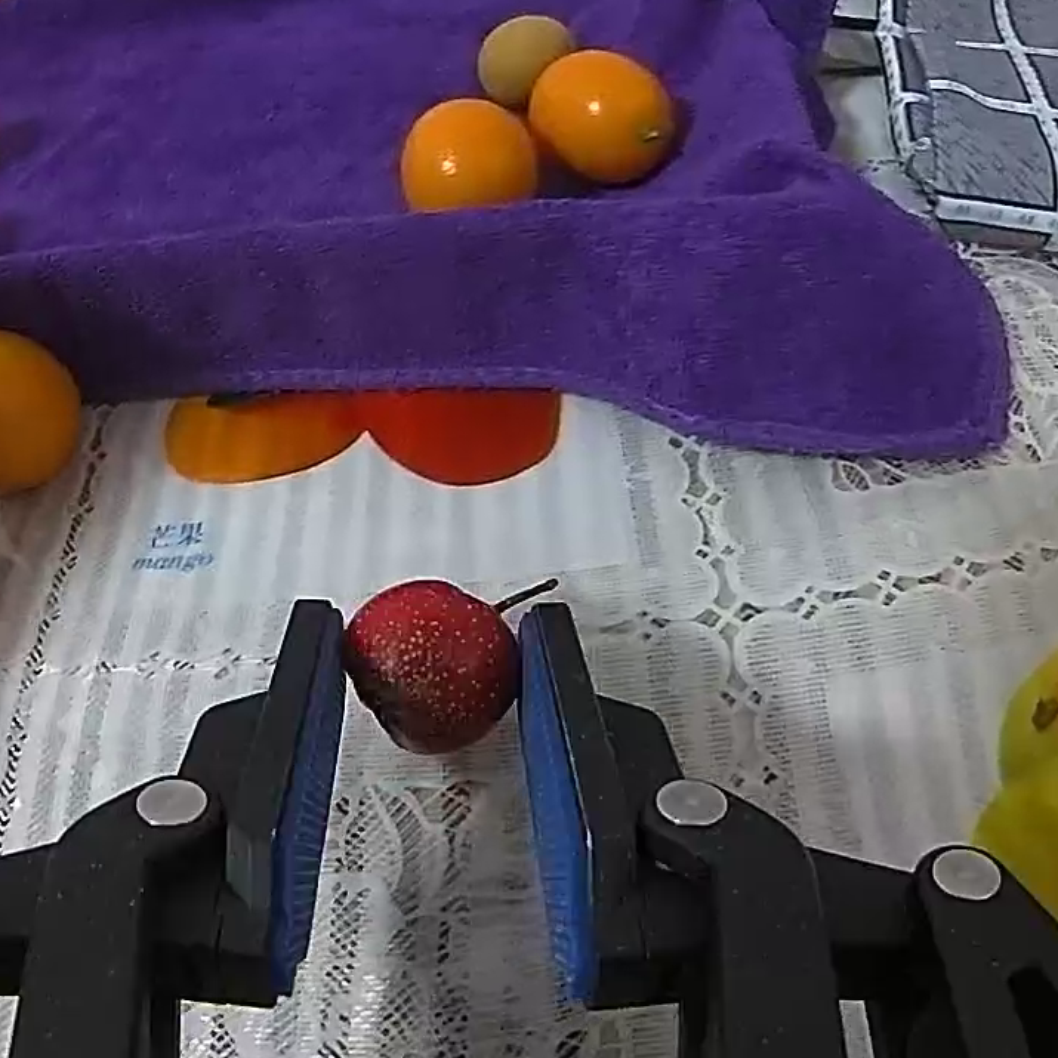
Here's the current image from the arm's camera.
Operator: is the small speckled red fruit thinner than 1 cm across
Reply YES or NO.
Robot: NO
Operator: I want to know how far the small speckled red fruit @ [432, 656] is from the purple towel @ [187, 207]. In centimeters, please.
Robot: Approx. 16.9 cm
